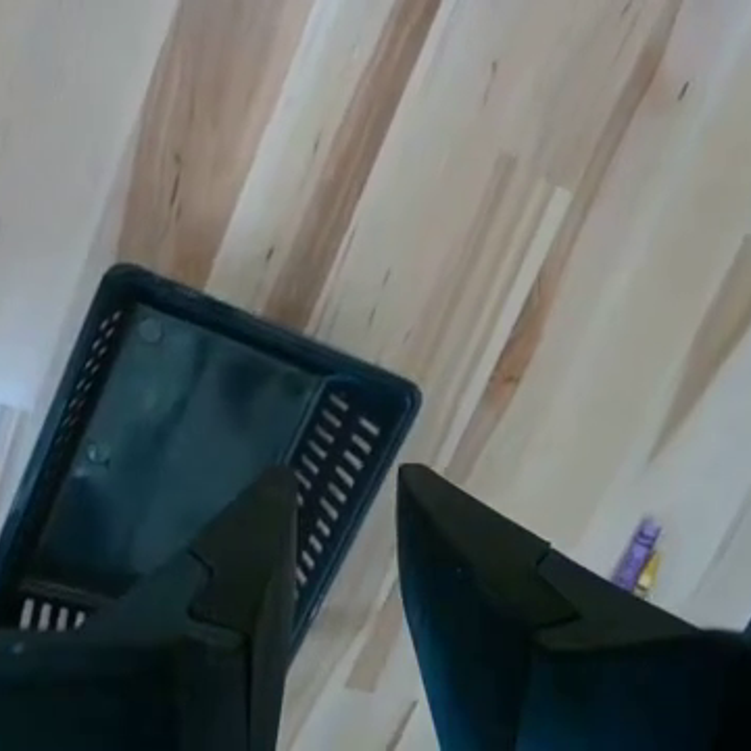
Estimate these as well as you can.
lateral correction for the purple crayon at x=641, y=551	right
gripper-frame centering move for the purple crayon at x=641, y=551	right: 17.0 centimeters, down: 14.5 centimeters
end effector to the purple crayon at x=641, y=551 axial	19.9 centimeters
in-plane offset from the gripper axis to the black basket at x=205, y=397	left: 4.4 centimeters, down: 4.2 centimeters
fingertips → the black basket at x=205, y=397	16.4 centimeters
